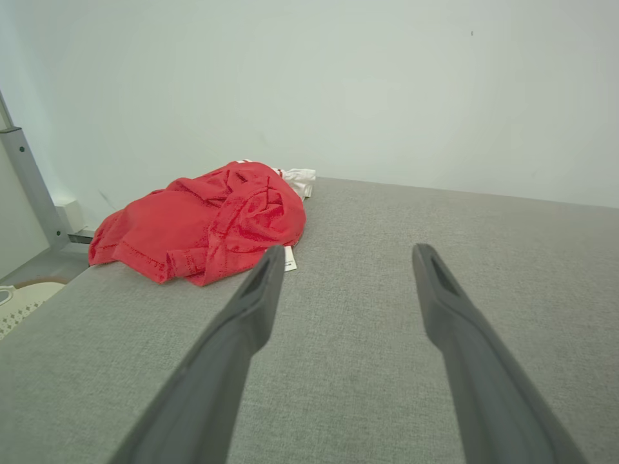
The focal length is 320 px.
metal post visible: Y
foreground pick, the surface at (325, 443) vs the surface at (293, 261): The surface at (325, 443)
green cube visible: N
